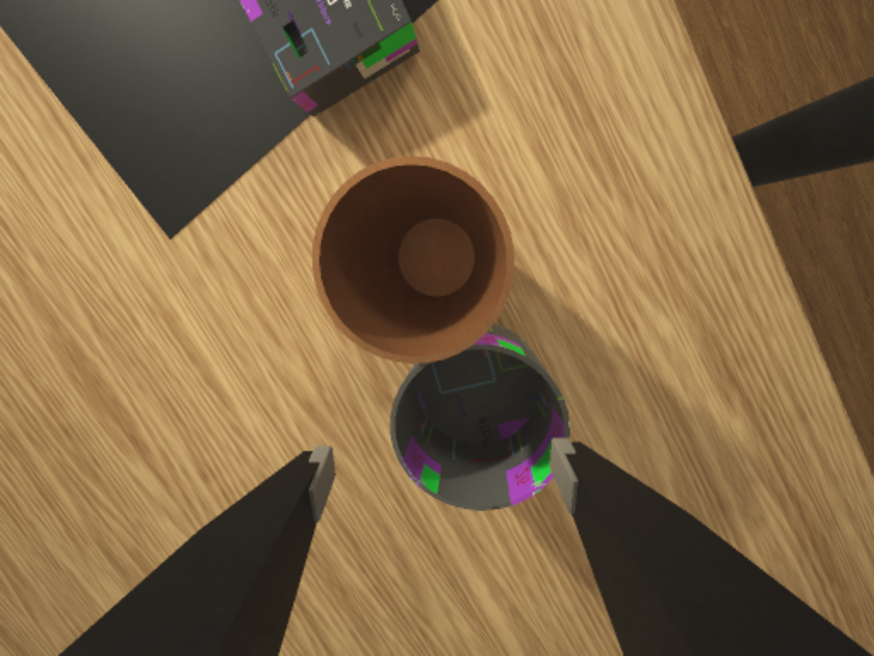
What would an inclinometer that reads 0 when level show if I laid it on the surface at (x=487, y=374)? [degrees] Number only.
0

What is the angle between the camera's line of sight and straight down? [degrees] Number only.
13

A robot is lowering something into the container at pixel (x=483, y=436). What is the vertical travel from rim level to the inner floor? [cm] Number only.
6.3

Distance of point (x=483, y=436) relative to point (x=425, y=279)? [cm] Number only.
11.4

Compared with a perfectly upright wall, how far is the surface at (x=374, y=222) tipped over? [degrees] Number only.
7

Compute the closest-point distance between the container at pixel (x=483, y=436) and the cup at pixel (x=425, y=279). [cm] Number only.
0.8

